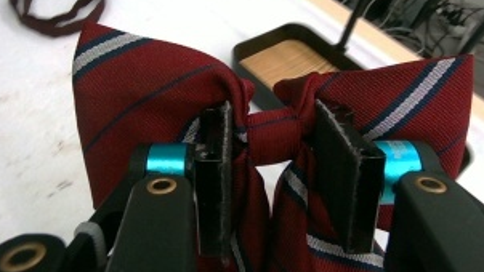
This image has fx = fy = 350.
What gripper opening do I need for the knot at pixel column 273, row 125?
=> 1.5 cm
Distance from the knot at pixel column 273, row 125 to the dark red necktie at pixel column 148, row 82?
=> 3.7 cm
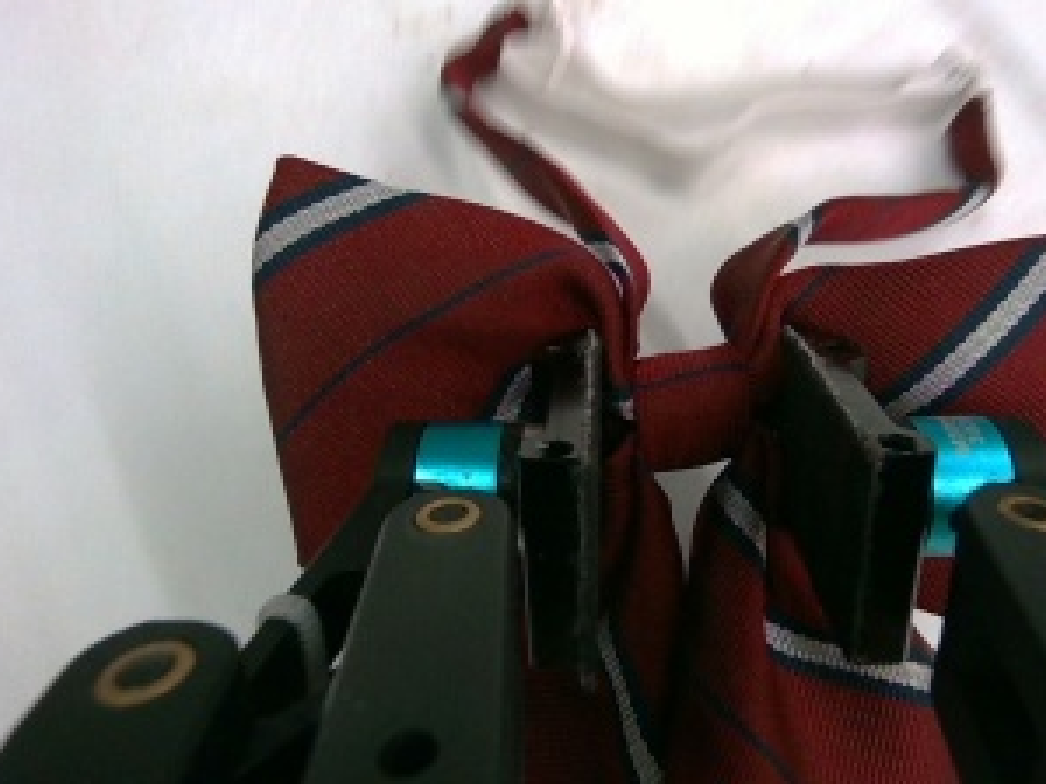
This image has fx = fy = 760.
Distance from the knot at pixel column 690, row 386 to the dark red necktie at pixel column 418, row 288?
=> 3.7 cm
